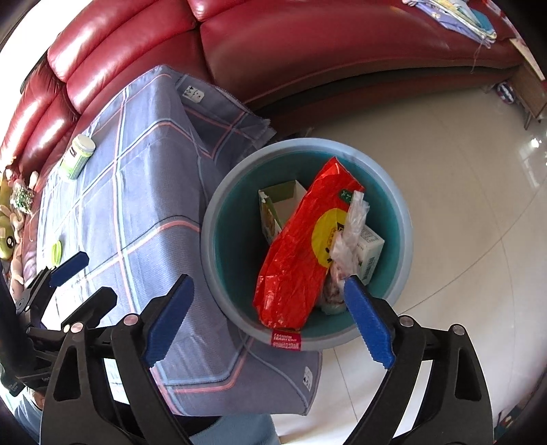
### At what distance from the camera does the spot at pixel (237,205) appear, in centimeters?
27 centimeters

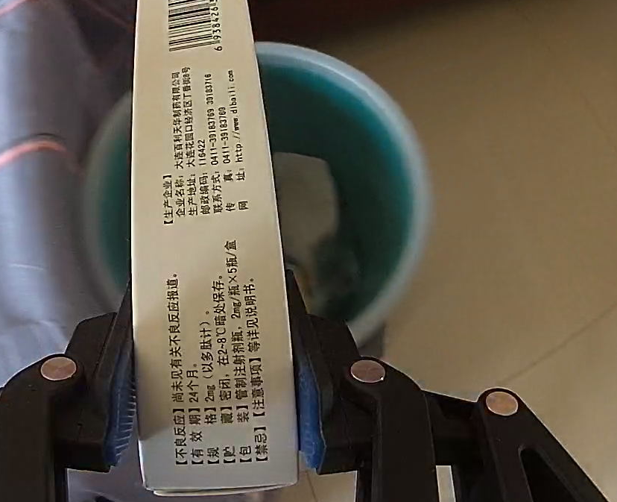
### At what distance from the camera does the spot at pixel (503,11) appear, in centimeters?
87 centimeters

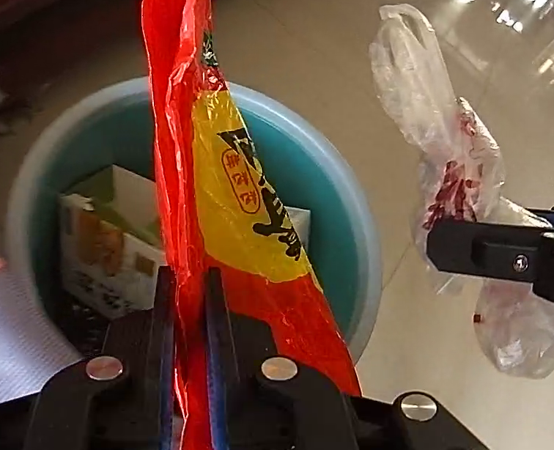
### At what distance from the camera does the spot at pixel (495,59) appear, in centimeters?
142 centimeters

